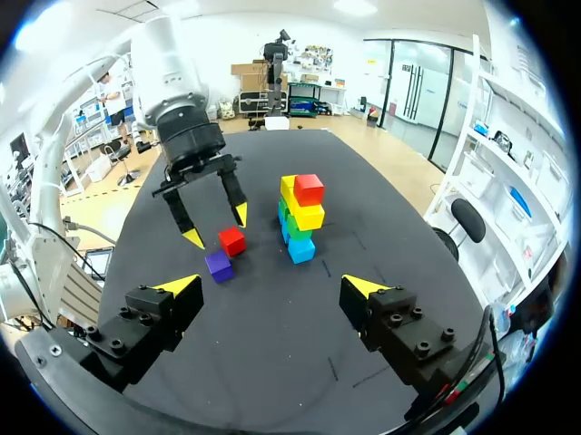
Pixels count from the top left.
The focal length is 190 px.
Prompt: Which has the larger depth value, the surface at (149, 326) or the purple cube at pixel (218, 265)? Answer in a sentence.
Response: I think the purple cube at pixel (218, 265).

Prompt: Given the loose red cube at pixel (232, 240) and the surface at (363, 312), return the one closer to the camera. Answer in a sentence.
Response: That would be the surface at (363, 312).

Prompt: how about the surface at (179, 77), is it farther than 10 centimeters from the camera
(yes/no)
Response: Yes.

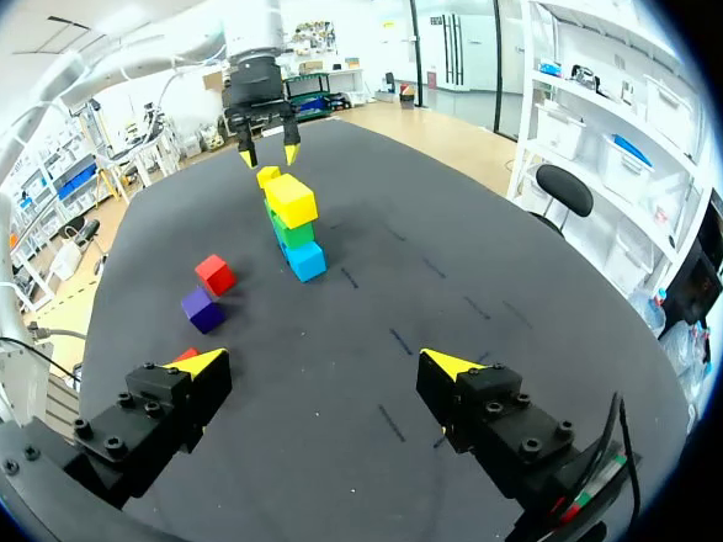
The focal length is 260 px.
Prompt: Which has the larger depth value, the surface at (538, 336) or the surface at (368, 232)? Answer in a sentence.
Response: I think the surface at (368, 232).

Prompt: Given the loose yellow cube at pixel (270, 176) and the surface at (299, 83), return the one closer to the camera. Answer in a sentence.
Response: That would be the loose yellow cube at pixel (270, 176).

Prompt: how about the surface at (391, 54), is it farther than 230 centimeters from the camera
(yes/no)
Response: Yes.

